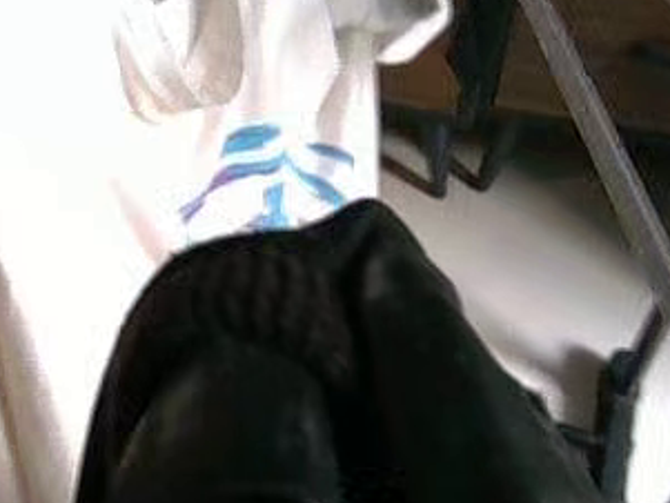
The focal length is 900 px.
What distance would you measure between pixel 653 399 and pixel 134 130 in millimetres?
701

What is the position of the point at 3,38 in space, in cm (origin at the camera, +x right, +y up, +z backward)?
(-11.6, 7.4, -30.8)

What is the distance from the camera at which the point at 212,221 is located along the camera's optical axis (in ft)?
1.48

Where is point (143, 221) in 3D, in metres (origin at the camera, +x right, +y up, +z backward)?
(-0.088, 0.014, -0.405)

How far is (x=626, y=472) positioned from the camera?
83.3 centimetres

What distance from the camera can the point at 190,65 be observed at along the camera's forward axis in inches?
16.63

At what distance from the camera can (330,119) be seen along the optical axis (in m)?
0.55

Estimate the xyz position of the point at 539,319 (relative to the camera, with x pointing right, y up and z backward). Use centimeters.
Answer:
(21.8, -7.7, -101.6)

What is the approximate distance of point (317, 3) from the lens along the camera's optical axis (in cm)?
46.9

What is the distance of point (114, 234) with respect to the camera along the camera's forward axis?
0.38 metres

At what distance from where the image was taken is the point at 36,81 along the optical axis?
12.86 inches

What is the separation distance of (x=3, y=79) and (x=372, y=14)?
258mm

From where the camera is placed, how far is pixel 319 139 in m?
0.53

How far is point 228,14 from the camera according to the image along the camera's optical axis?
424 millimetres
